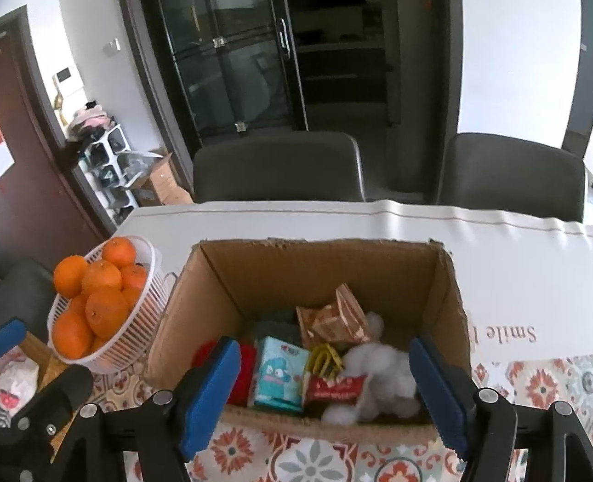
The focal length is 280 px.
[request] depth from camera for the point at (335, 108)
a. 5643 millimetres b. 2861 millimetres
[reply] b
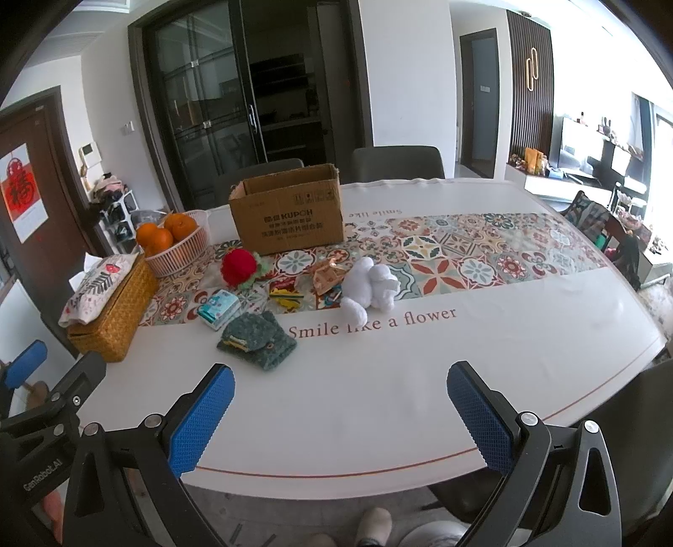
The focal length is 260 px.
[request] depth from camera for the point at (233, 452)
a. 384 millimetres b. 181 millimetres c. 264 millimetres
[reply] c
